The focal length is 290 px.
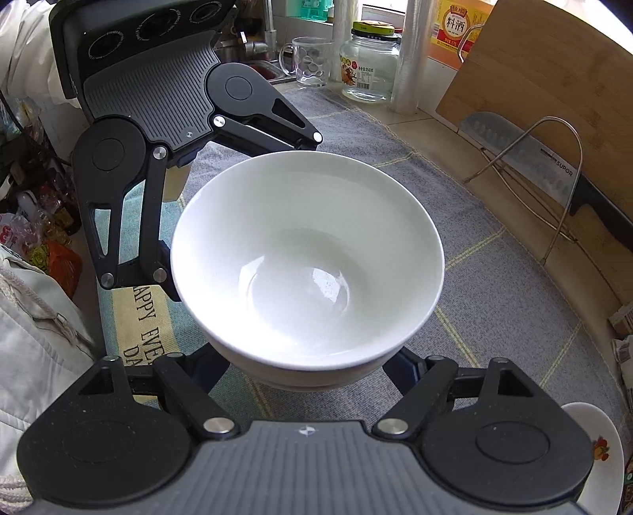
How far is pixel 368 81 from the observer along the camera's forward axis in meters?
0.422

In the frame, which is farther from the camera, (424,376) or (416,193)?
(416,193)

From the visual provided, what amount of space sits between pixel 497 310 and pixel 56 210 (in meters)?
1.982

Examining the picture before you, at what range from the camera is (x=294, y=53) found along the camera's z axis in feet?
1.450

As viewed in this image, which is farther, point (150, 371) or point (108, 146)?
point (108, 146)

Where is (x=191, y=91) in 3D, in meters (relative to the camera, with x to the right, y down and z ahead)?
(-0.063, -0.098, 0.131)

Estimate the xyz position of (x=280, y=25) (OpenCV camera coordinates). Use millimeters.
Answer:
(-81, -782, 690)

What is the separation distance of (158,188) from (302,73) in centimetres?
49.0

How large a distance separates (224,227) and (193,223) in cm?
1.8

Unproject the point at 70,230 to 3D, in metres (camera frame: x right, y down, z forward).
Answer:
(-1.405, -0.245, 1.328)

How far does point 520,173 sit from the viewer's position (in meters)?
0.263

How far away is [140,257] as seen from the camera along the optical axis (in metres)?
0.122

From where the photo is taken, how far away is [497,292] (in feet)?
0.789

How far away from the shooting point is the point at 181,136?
0.429 ft

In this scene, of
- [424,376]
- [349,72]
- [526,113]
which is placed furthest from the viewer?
[349,72]

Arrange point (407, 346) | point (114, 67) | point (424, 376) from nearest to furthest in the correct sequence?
1. point (424, 376)
2. point (114, 67)
3. point (407, 346)

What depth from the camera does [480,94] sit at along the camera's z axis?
277 millimetres

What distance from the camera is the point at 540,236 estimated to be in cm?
28.7

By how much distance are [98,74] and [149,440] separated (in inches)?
6.45

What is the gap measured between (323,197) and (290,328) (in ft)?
0.214

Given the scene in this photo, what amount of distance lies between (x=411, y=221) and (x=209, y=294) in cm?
9.0

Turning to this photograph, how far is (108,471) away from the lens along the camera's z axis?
0.034m

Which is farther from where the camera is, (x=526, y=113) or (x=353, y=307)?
(x=526, y=113)
